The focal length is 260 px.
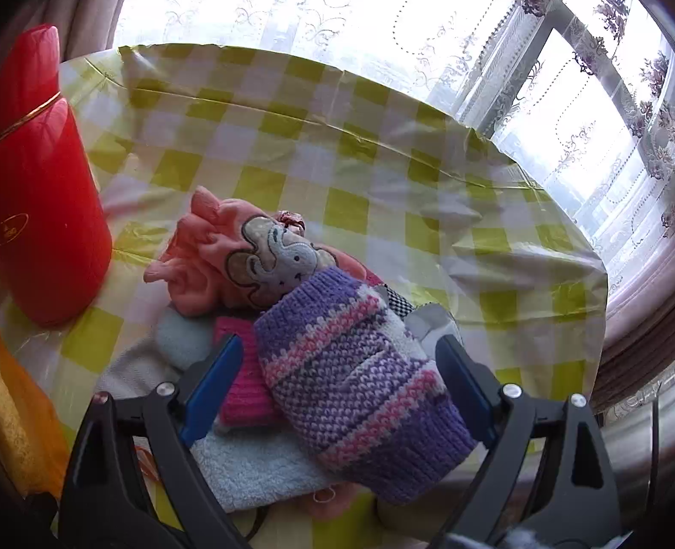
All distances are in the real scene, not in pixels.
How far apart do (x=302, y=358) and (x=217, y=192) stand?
0.244 m

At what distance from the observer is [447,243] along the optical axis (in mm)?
357

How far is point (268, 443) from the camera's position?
0.116m

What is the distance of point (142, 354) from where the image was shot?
15.4cm

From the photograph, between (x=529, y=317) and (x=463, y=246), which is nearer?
(x=529, y=317)

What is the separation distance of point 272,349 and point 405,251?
253 millimetres

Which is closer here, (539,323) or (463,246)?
(539,323)

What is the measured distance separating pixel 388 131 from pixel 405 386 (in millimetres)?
368

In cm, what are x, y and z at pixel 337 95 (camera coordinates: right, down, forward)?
(0.0, -26.6, 32.8)

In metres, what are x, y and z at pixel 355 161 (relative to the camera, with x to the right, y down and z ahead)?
(0.025, -0.155, 0.340)

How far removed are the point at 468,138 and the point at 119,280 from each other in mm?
548

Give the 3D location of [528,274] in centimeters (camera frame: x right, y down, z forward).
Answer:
(26.7, 0.4, 29.8)

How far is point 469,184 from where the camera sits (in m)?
0.390

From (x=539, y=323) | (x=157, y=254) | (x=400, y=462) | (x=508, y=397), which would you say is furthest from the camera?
(x=539, y=323)

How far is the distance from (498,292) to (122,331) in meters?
0.428

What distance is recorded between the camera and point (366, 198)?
337mm

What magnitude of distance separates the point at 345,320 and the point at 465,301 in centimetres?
26.2

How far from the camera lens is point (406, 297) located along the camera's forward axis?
292 mm

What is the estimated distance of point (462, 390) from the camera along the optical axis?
0.084m

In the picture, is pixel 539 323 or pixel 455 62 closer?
pixel 539 323

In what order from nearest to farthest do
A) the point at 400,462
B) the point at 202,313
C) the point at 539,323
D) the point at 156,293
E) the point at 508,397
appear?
the point at 508,397 → the point at 400,462 → the point at 202,313 → the point at 156,293 → the point at 539,323

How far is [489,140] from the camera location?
406 millimetres

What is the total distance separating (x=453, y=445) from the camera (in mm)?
99
